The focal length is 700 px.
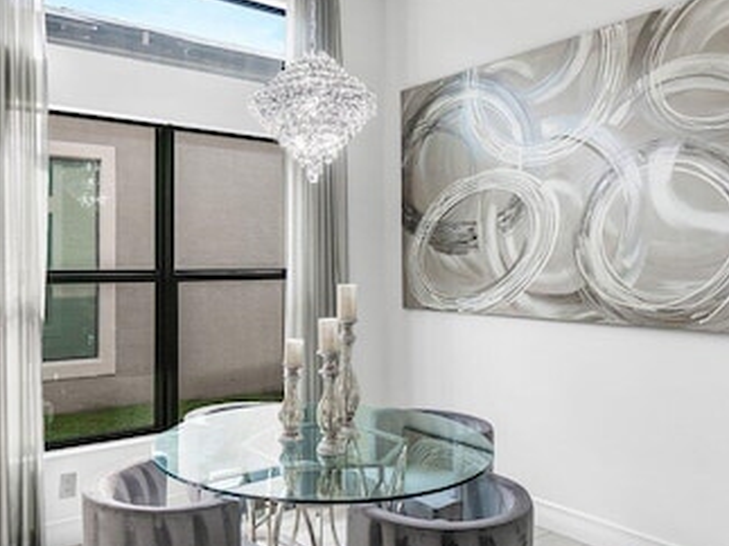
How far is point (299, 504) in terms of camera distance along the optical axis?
1939mm

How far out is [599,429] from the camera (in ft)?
11.7

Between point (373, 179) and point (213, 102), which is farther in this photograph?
point (373, 179)

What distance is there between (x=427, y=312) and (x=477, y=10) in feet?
5.93

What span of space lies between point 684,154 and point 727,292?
608 mm

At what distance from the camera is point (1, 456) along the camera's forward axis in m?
2.97

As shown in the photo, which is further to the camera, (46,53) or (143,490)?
(46,53)

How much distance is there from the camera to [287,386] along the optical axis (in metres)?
2.53

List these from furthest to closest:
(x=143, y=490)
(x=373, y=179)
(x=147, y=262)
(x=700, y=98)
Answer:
(x=373, y=179), (x=147, y=262), (x=700, y=98), (x=143, y=490)

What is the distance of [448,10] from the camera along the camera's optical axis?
4.27 m

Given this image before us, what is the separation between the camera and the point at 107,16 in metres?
3.52

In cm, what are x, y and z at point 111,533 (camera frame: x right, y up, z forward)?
(-73, -74, 193)

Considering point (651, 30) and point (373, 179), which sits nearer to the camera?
point (651, 30)

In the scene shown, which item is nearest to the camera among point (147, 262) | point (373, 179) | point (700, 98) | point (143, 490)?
point (143, 490)

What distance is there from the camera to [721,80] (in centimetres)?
303

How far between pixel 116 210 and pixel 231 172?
0.76m

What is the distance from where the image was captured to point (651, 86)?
3.25 meters

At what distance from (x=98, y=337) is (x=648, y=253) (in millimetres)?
2748

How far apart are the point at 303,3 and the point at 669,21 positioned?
6.62ft

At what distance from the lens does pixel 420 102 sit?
173 inches

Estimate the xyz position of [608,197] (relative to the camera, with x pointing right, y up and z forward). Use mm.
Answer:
(1132, 359, 3428)

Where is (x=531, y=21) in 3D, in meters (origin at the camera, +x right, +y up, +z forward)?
(0.87, 1.35, 3.82)

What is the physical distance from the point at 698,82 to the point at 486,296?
1.51 metres
